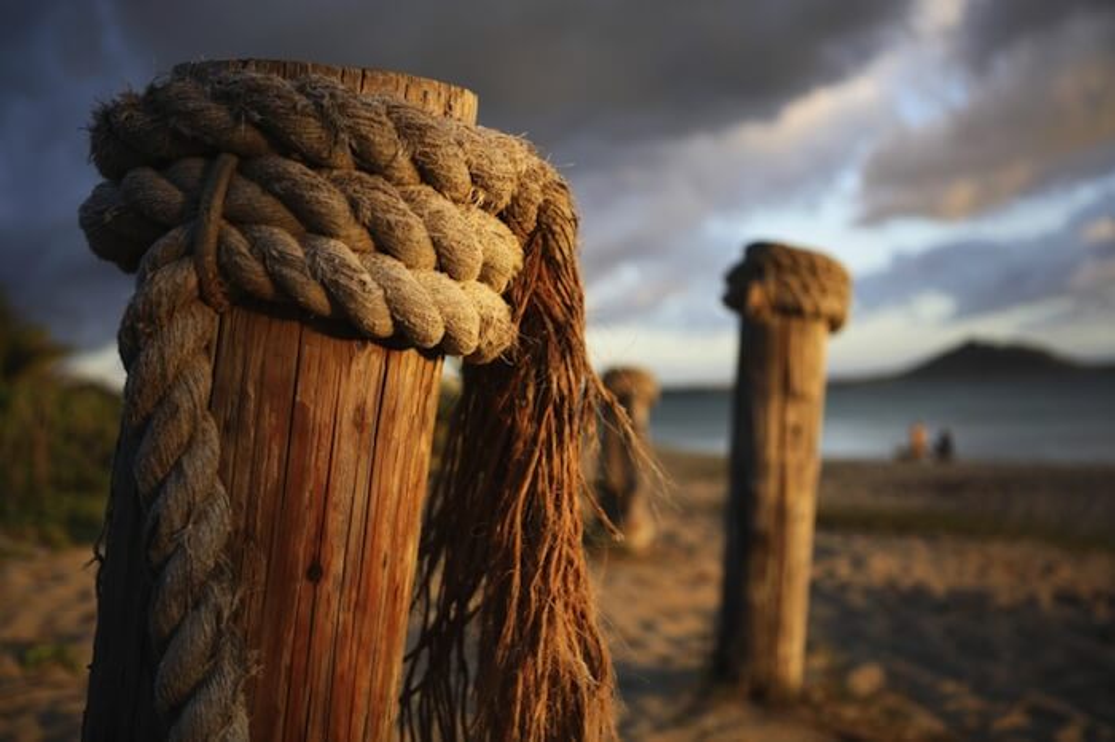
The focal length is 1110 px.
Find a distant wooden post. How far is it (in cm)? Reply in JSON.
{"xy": [774, 464], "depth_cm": 234.4}
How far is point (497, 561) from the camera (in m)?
1.329
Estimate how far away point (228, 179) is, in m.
1.154
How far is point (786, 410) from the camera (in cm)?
234.6
